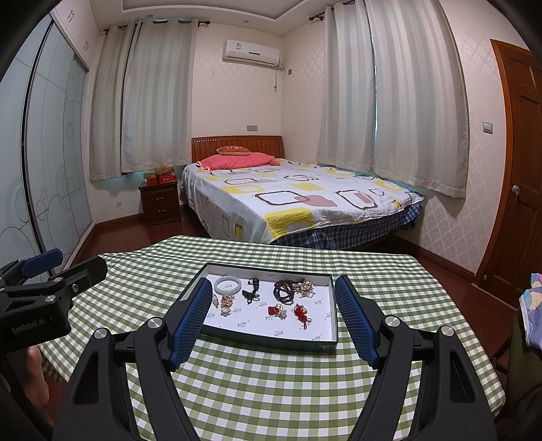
From where the picture was taken, the spot at 377,273 is about 2 feet away.
Of the spot at 210,181 and the spot at 137,209, nearest the camera position is the spot at 210,181.
Looking through the camera, the spot at 285,148 is about 10 feet away.
